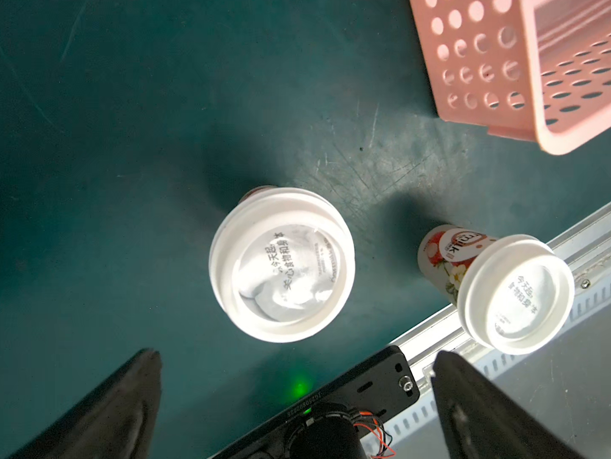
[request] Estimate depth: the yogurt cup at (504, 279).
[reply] 16.1 cm
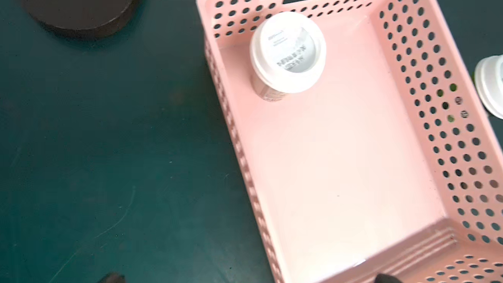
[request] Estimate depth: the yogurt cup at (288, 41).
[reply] 23.9 cm
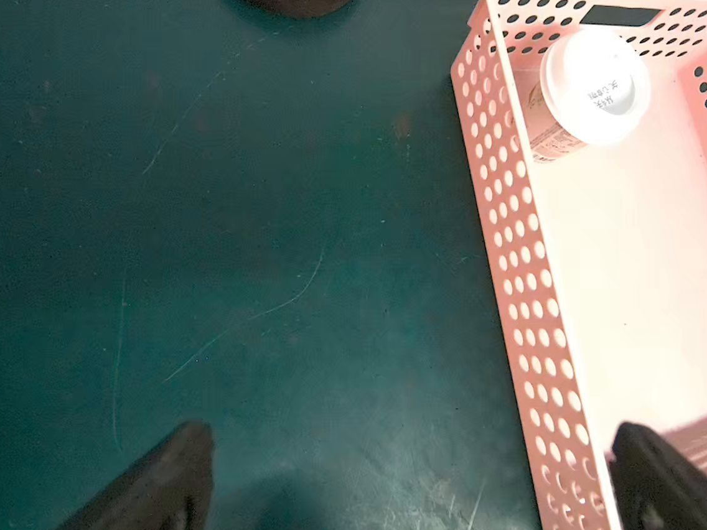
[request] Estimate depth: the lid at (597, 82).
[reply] 26.3 cm
